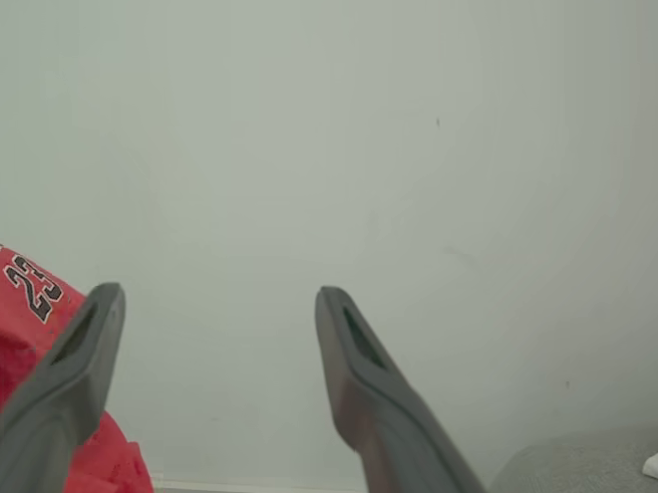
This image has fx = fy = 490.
Input: Judging from the image, how far is the point at (310, 28) from the point at (276, 273), in centimetres?
Output: 31.5 cm
Input: Less than 90 cm from the camera: is that where the point at (182, 200) is? Return a boolean.
Output: true
Input: What's the depth to the point at (348, 365), in centimetres?
Output: 9.2 cm
